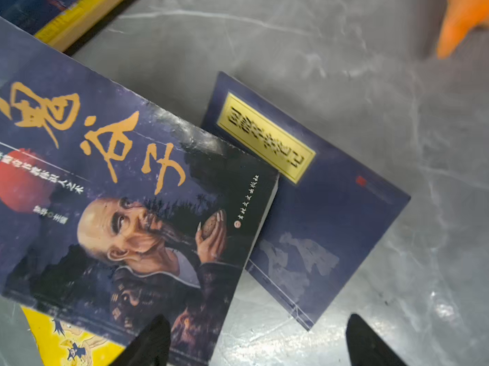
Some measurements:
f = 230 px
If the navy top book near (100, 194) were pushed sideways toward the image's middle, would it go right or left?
right
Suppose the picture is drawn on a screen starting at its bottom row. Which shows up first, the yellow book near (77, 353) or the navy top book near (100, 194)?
the yellow book
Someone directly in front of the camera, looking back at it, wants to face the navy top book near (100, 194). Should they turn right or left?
right
